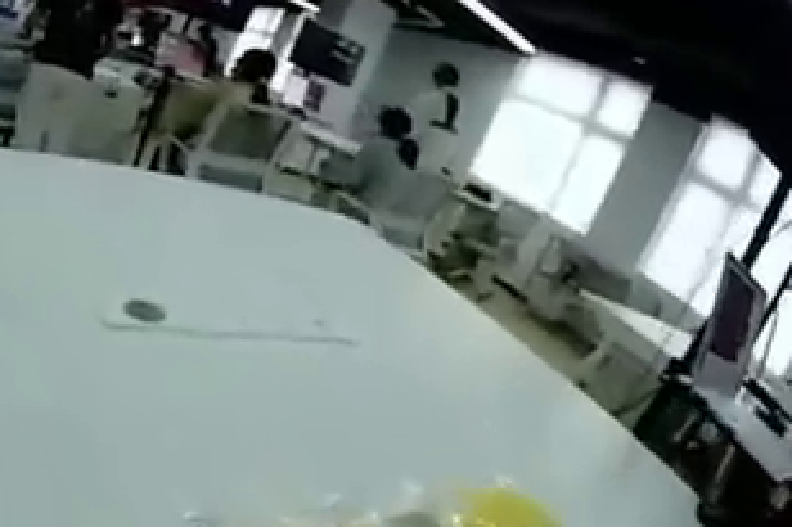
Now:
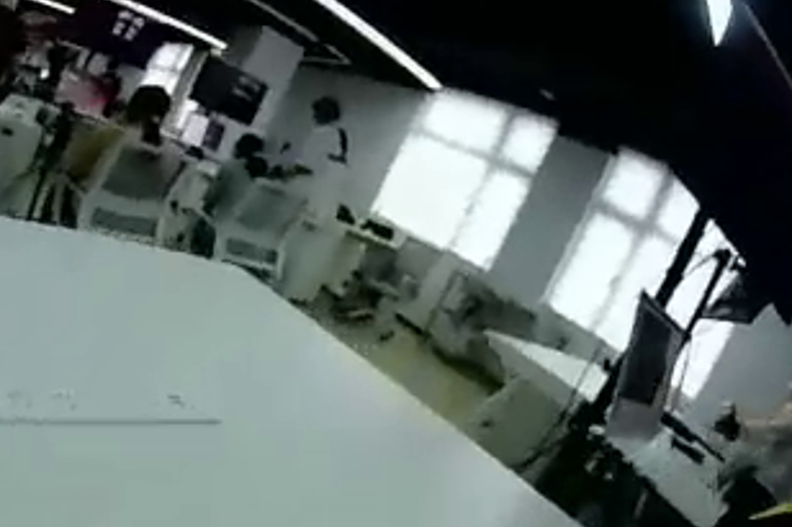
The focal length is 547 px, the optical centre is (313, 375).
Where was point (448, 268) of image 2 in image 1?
[546, 232]
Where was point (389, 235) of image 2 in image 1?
[487, 197]
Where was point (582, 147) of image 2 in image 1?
[676, 114]
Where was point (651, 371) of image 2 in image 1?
[735, 328]
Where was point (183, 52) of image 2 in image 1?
[274, 16]
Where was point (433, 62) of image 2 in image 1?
[526, 27]
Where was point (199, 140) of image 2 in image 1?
[300, 101]
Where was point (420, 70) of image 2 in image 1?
[514, 34]
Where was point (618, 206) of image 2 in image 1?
[712, 176]
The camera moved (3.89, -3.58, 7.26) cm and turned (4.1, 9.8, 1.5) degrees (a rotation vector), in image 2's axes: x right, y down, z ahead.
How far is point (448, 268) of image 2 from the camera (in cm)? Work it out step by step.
Match in image 1: (546, 232)
Lens distortion: too large to triangulate
Depth by eye ≈ 504.5 cm
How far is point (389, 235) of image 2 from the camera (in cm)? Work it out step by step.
Match in image 1: (487, 197)
Lens distortion: too large to triangulate
Depth by eye ≈ 511.4 cm
